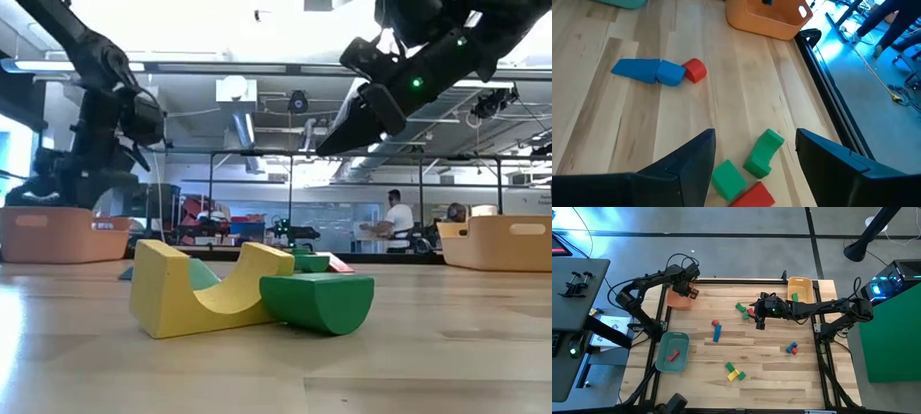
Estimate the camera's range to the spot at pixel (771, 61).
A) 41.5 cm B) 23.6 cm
A
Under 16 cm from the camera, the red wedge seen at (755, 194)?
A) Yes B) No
B
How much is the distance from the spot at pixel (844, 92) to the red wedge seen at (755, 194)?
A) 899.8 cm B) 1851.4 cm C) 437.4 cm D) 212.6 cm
D
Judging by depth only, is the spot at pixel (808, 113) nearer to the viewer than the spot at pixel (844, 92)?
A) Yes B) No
A
